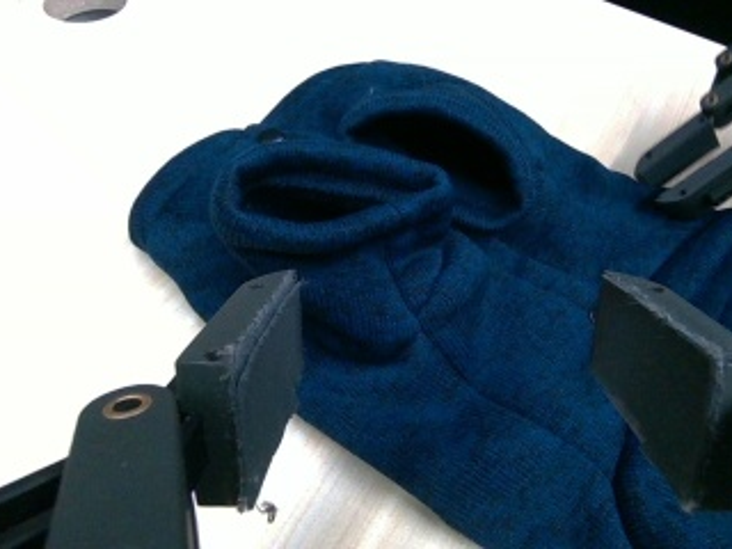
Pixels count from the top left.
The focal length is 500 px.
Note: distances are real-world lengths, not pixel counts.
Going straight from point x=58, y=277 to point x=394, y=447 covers 160 mm.
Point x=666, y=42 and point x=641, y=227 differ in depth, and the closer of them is point x=641, y=227.
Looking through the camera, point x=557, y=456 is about 156 mm away.
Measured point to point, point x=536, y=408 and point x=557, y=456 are 17 mm apart.
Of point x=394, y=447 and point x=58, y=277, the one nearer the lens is point x=394, y=447.
